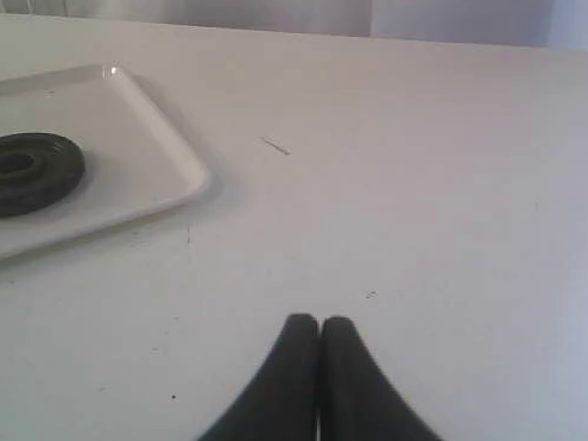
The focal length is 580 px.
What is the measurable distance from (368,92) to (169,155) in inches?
8.49

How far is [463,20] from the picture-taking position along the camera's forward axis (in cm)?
71.0

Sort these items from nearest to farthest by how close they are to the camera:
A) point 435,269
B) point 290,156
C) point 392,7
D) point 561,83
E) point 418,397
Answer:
point 418,397
point 435,269
point 290,156
point 561,83
point 392,7

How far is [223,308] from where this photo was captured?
0.35 meters

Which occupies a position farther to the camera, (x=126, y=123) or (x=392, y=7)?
(x=392, y=7)

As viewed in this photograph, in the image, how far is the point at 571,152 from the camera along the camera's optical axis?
48.6 cm

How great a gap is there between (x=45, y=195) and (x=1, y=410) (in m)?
0.17

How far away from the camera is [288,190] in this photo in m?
0.44

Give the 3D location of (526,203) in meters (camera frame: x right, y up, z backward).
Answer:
(0.172, 0.012, -0.428)

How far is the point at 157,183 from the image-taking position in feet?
1.48

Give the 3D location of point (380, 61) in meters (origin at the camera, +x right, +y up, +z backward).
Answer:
(0.097, 0.179, -0.647)

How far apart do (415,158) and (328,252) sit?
142 mm

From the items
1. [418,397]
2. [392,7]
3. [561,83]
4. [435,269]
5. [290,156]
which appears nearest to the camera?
[418,397]

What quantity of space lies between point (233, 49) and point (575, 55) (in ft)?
1.29

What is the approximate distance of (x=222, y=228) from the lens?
407mm

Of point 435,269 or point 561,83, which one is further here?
point 561,83

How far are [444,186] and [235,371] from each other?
22.5 cm

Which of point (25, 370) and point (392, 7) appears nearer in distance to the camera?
point (25, 370)

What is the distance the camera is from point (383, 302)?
1.147ft

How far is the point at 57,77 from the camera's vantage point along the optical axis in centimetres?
59.1

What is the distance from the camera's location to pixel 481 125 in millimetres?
525

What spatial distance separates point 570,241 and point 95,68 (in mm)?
476

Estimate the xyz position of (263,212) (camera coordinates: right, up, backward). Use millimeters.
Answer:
(-22, 6, -423)
